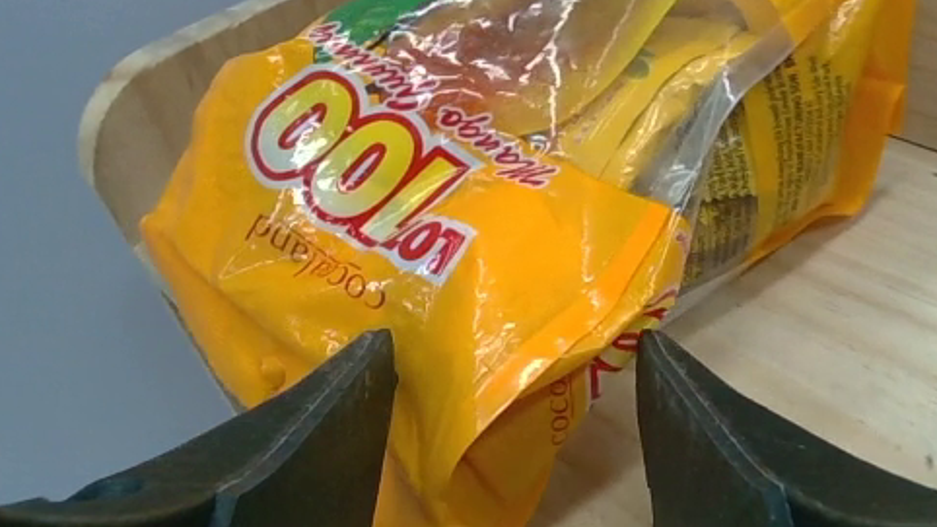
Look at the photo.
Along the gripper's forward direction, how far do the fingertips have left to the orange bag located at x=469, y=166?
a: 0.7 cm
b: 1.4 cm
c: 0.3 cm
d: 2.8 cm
d
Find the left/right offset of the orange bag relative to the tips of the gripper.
0.9 cm left.
